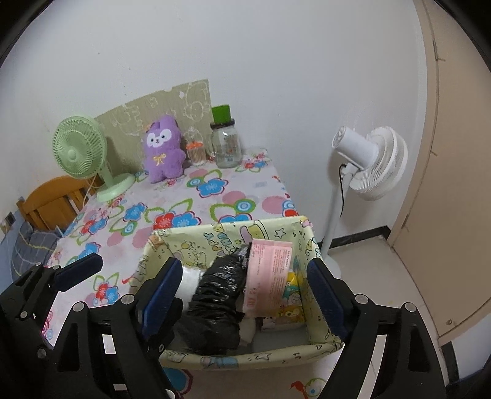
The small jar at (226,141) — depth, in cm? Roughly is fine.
around 51 cm

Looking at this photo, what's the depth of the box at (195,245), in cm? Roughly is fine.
around 23 cm

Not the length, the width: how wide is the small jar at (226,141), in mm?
around 78 mm

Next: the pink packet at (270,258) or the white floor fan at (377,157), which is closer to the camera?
the pink packet

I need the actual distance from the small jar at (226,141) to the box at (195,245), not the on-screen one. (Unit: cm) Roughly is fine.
around 37 cm

